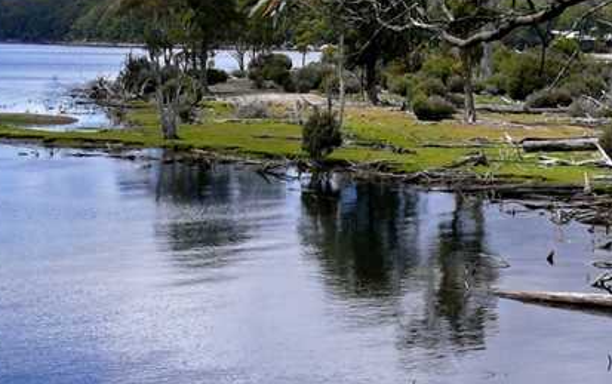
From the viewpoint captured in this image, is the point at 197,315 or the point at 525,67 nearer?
the point at 197,315

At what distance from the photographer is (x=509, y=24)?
697 cm

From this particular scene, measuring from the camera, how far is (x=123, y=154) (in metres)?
54.9

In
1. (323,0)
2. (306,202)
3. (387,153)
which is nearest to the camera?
(323,0)

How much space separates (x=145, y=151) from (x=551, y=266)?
29486 mm

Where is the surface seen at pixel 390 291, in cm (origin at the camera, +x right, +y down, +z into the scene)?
(177, 208, 2716)

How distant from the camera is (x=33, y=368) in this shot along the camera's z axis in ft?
67.0

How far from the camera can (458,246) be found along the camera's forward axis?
3215 cm

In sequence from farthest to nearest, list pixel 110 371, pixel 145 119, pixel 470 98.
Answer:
1. pixel 145 119
2. pixel 470 98
3. pixel 110 371

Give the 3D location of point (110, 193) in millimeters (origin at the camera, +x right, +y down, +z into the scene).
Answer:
(-6527, 49, 43115)

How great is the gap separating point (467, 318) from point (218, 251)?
9.10m

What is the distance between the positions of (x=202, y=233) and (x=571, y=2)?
28086 mm

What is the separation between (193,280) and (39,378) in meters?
8.51

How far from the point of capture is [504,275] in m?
28.5

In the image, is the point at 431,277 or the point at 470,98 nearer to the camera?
the point at 431,277

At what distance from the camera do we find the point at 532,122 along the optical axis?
2432 inches

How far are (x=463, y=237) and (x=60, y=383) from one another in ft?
53.3

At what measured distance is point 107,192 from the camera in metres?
43.5

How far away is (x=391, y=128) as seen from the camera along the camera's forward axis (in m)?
58.6

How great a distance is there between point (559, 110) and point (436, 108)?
30.1ft

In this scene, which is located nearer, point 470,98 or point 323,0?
point 323,0

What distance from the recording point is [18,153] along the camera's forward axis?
56.6m

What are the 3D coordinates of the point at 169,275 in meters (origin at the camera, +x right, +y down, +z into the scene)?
(-3.04, 1.85, 28.83)
